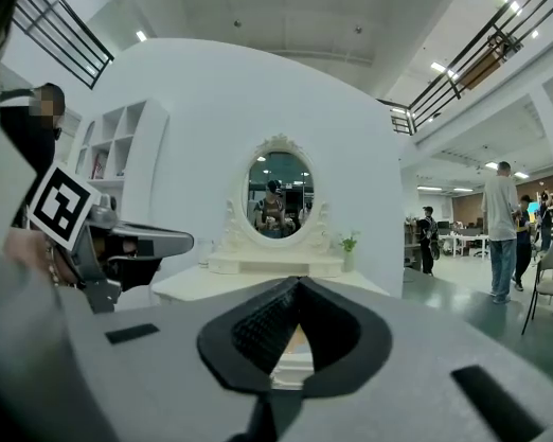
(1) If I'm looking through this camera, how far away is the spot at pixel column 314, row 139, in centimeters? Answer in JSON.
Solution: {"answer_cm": 95.3}
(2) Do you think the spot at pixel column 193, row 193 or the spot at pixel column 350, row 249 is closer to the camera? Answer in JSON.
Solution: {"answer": "spot at pixel column 350, row 249"}
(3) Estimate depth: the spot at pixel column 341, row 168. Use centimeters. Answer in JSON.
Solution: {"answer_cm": 93.9}
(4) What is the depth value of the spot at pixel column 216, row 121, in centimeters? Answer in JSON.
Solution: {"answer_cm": 101.6}
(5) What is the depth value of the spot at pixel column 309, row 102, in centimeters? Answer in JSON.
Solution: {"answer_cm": 95.8}
